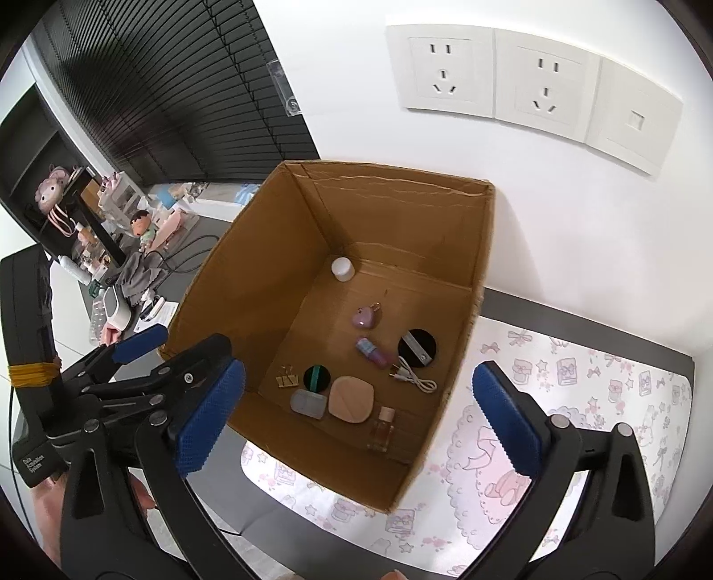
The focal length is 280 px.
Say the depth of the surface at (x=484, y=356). About 0.364 m from the camera.
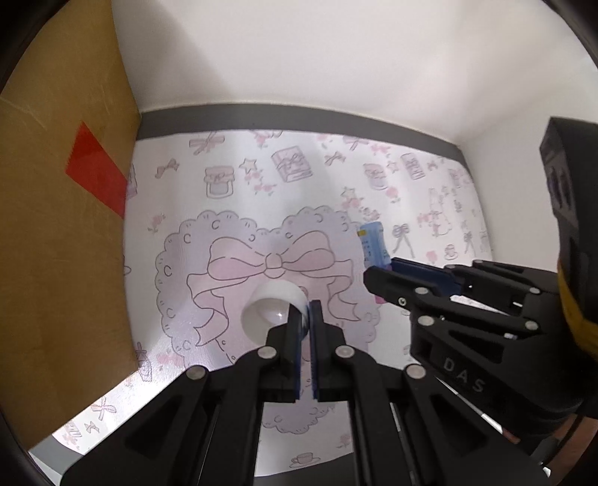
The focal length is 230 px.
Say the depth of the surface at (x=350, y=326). About 0.227 m from the camera.
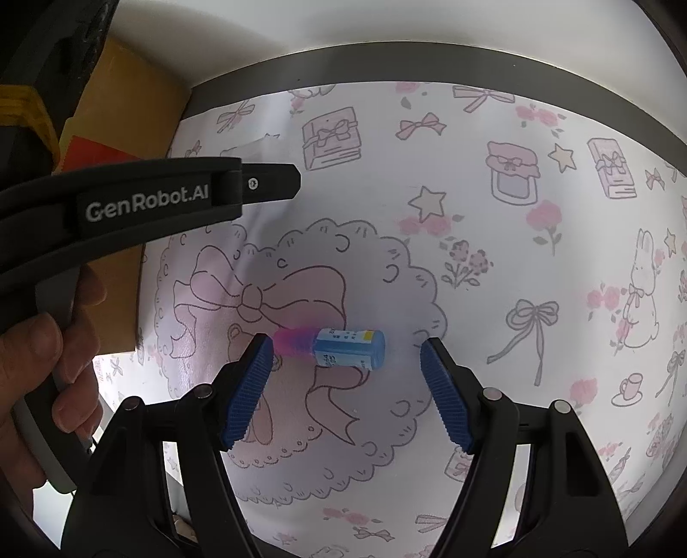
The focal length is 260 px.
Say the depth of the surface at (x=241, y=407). About 0.075 m from the camera.
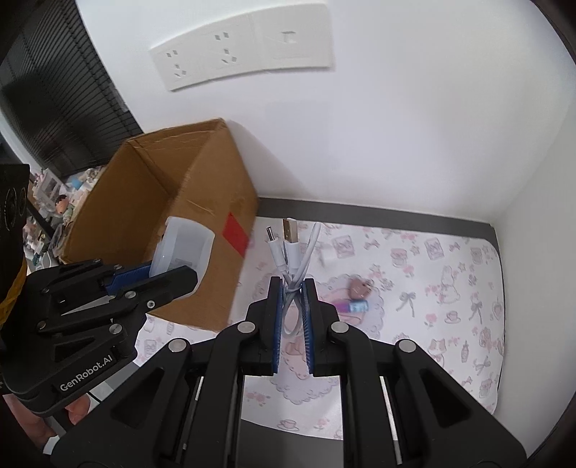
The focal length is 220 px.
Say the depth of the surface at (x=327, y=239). About 0.420 m from the camera.
